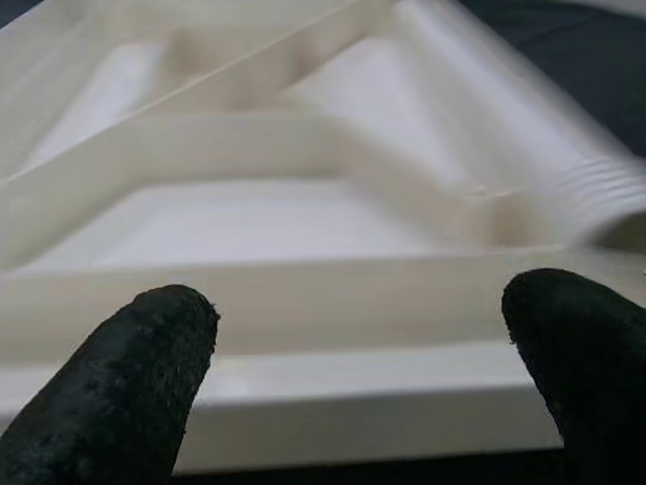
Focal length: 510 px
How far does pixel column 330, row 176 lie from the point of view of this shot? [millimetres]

Roughly 295 mm from the viewpoint.

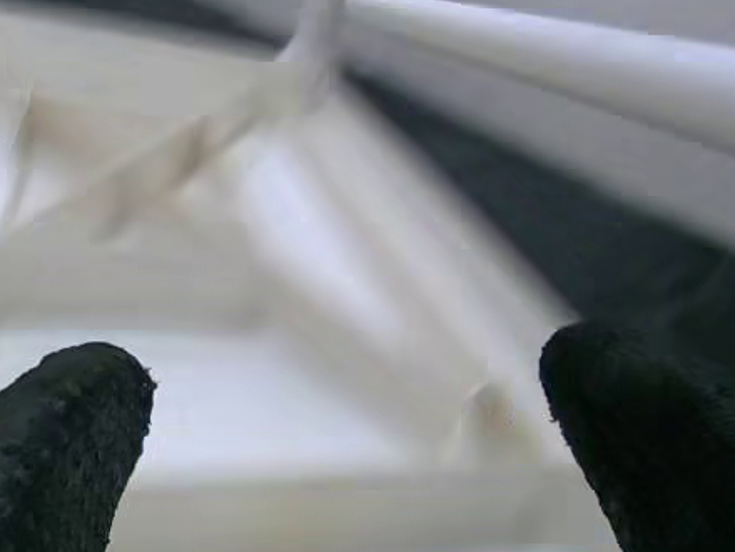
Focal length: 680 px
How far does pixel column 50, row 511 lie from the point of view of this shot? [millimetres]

Roughly 64 mm from the viewpoint.

